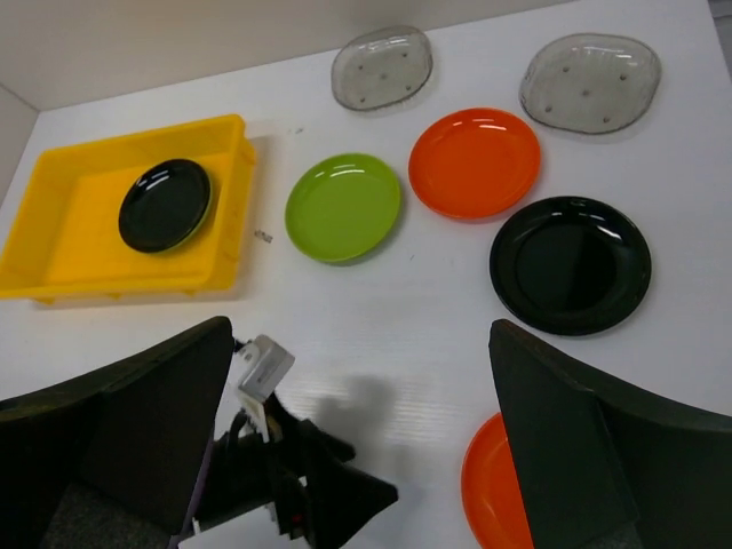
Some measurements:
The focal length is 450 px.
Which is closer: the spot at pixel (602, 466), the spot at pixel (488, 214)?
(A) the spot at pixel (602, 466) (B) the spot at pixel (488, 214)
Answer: A
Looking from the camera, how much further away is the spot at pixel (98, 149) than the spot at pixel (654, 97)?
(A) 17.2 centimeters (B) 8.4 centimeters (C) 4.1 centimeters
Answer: A
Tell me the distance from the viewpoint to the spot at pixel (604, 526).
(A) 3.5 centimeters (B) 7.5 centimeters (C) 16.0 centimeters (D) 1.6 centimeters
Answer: B
